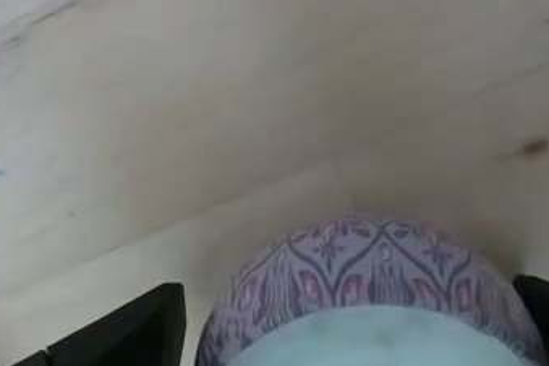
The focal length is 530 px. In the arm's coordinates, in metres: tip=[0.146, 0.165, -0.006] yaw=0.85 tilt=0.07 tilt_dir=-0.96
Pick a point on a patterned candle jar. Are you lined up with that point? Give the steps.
Patterned candle jar: at (373, 353)
Spot straight below the gripper: (344, 297)
Offset right in the picture ≈ 0.003 m
Offset up in the picture ≈ 0.007 m (measured parallel to the ground, though from here the point appears below the landing spot)
Picture right, in the arm's axes = (cos(yaw), sin(yaw)) = (cos(0.85), sin(0.85)) = (0.660, 0.751)
Picture up, in the arm's axes = (-sin(yaw), cos(yaw)) = (-0.751, 0.660)
Move = offset right × picture right + offset up × picture up = 0.003 × (0.660, 0.751) + 0.007 × (-0.751, 0.660) = (-0.003, 0.007) m
Target = tip + move = (0.146, 0.165) + (-0.003, 0.007) = (0.143, 0.172) m
Distance to move = √((-0.003)² + 0.007²) = 0.008 m
Lined up (within 0.02 m)? 0.008 < 0.02, so yes
